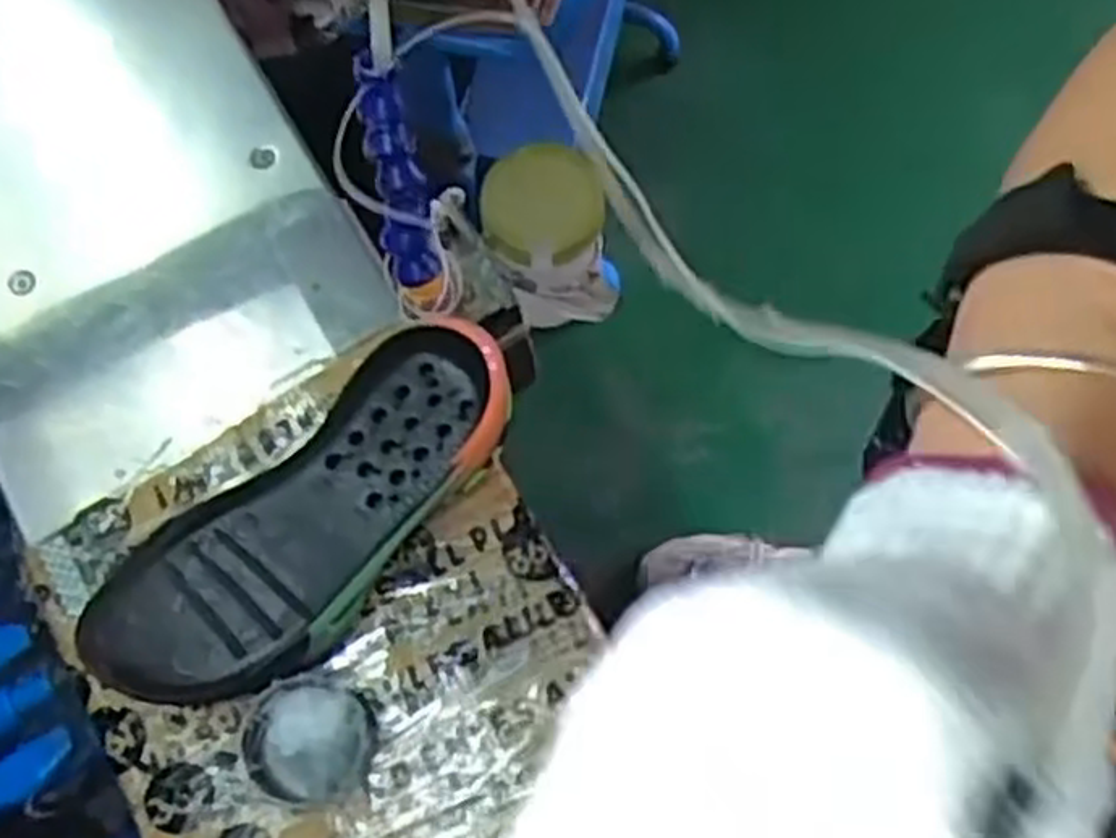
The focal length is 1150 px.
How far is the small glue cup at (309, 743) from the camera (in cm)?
56.3
